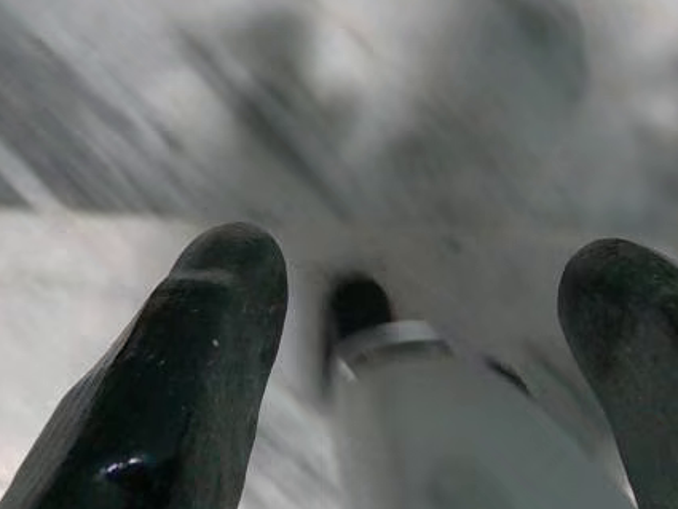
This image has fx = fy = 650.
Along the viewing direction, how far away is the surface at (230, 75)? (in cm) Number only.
64.6
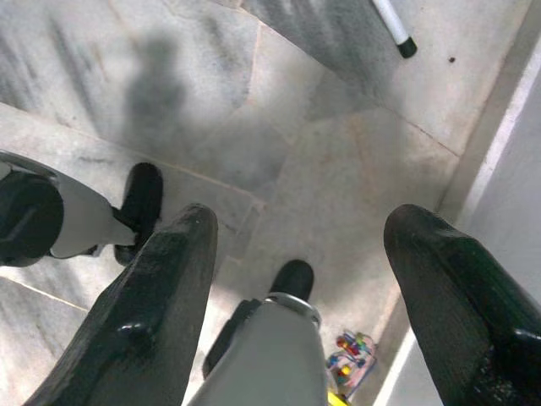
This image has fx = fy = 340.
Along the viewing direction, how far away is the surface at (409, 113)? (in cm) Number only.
63.6
